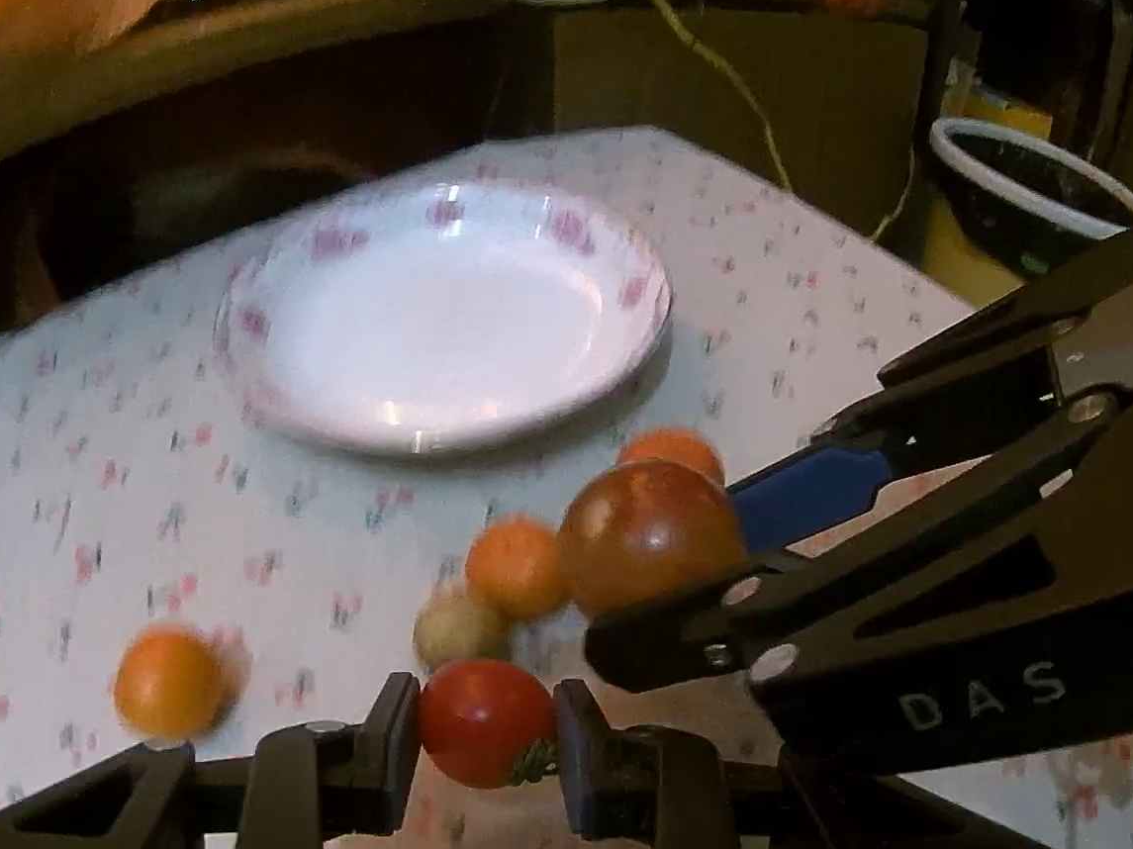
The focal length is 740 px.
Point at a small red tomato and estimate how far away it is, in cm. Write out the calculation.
Location: (487, 720)
Endpoints: (488, 659), (488, 790)
Apparent span = 790 - 659 = 131 px
True span ~ 2.7 cm
Depth = focal length * true span / apparent span = 740 * 2.7 / 131 = 15.3 cm
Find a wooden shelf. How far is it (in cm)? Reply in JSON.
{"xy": [243, 25], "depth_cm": 29.7}
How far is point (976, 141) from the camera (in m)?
0.571
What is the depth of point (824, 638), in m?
0.090
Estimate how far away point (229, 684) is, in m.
0.205
